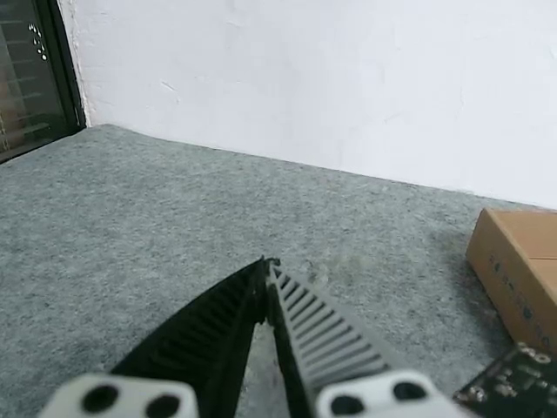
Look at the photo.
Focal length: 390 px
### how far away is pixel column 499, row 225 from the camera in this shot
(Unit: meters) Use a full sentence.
Seen from the camera, pixel column 499, row 225 lies at a depth of 0.288 m.

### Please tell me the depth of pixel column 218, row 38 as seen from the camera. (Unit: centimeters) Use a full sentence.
The estimated depth of pixel column 218, row 38 from the camera is 41.8 cm.

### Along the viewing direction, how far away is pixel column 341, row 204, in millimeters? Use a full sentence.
The estimated depth of pixel column 341, row 204 from the camera is 394 mm.

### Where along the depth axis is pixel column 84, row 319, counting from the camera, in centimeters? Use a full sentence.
Pixel column 84, row 319 is at a depth of 25.6 cm.

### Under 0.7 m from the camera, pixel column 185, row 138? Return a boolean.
true

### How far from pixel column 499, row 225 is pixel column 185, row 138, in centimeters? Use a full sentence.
The straight-line distance between pixel column 185, row 138 and pixel column 499, row 225 is 35.8 cm.

